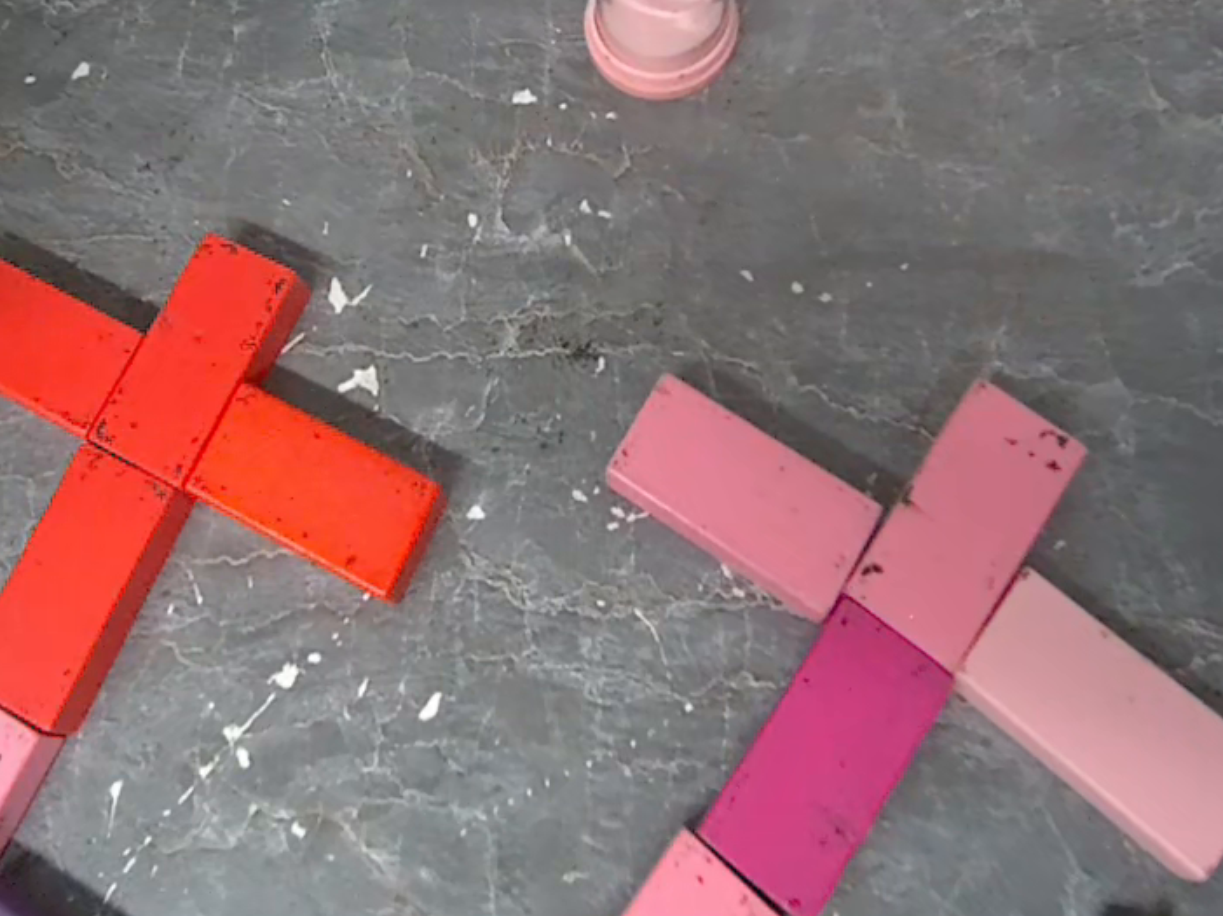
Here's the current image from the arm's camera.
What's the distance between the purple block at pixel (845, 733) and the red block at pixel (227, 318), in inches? Around 7.0 inches.
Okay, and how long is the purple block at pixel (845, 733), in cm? I make the purple block at pixel (845, 733) about 6.0 centimetres.
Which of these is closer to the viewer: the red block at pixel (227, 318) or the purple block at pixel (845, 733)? The purple block, by the look of it.
